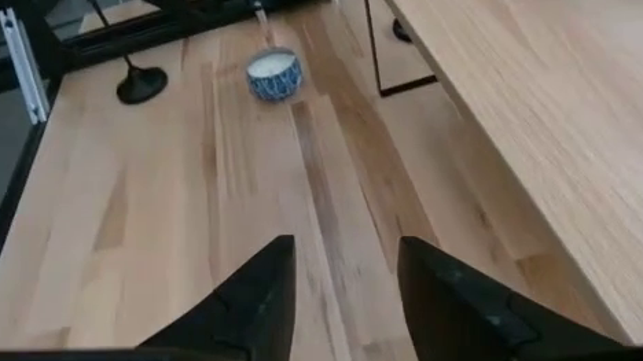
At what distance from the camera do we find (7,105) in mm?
623

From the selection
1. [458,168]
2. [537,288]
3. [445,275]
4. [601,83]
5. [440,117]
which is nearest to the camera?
[445,275]

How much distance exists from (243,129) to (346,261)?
0.206 m

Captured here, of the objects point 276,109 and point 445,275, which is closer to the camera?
point 445,275

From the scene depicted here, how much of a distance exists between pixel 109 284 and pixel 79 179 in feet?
0.532

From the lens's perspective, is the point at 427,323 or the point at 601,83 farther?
the point at 601,83

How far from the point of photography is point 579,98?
0.721 ft

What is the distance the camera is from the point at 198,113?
52.2cm

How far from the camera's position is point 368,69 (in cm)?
51.1

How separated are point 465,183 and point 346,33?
281 millimetres

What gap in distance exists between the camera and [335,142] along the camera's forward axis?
1.457 feet

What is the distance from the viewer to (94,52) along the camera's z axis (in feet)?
2.121

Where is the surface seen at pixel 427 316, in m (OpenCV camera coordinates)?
(0.021, 0.026, 0.087)

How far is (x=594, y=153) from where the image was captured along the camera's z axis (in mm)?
197

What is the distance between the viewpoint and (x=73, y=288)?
38.9 cm

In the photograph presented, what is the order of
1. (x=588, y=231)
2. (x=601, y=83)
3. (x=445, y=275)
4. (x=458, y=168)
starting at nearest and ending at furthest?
(x=445, y=275), (x=588, y=231), (x=601, y=83), (x=458, y=168)

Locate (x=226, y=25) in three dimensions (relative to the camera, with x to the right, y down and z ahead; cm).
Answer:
(-14.0, -22.7, 64.5)

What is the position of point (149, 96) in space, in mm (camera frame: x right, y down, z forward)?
(-220, -107, 561)

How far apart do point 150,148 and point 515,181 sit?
409 millimetres

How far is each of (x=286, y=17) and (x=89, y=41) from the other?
30.9 cm

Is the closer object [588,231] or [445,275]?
[445,275]

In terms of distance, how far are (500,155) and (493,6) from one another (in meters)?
0.130

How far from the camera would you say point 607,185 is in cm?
18.5
